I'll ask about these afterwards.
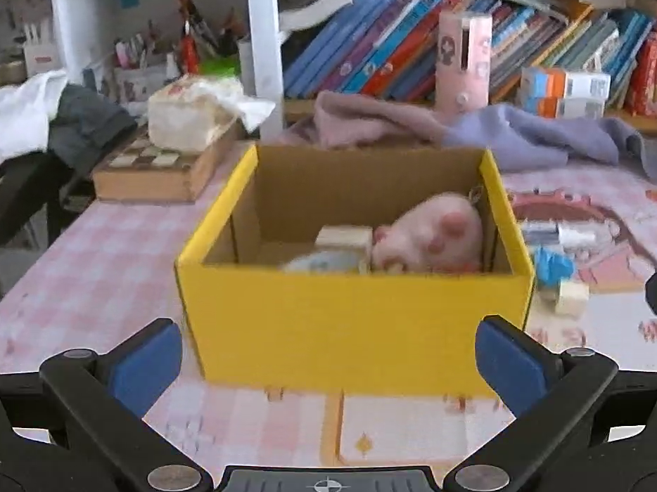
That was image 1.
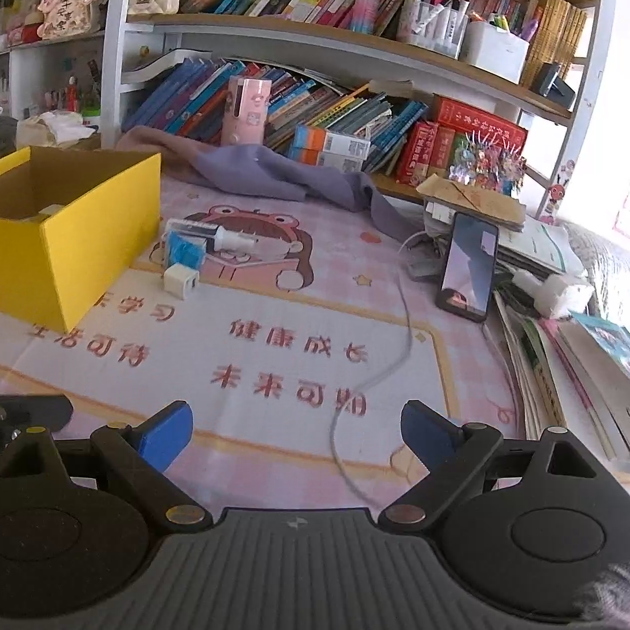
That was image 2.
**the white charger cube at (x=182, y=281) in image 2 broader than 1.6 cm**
Yes.

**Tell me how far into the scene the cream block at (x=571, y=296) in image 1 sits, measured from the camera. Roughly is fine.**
43 cm.

